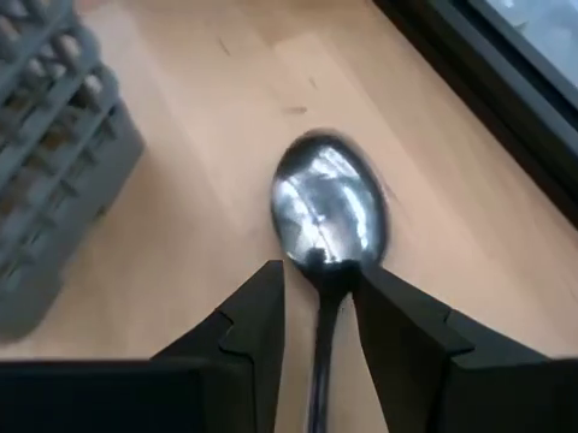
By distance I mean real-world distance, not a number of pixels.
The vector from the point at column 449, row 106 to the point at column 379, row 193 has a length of 5cm.
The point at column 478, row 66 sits 14cm from the camera.
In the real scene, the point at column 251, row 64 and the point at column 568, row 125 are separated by 12cm, point to point.
